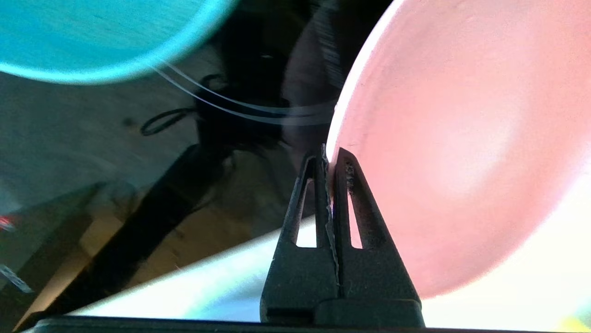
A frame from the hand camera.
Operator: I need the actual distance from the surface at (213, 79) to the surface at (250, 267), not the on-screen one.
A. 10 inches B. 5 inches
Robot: B.
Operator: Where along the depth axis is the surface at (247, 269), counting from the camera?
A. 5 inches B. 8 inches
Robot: B.
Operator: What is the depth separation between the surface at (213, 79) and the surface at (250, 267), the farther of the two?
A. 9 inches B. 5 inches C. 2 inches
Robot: C.
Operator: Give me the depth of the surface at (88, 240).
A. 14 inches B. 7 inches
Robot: B.
